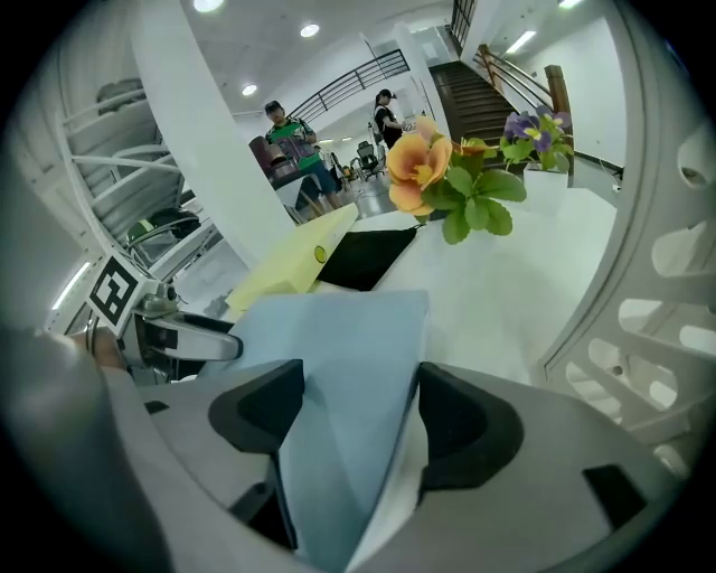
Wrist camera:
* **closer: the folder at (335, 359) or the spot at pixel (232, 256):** the folder at (335, 359)
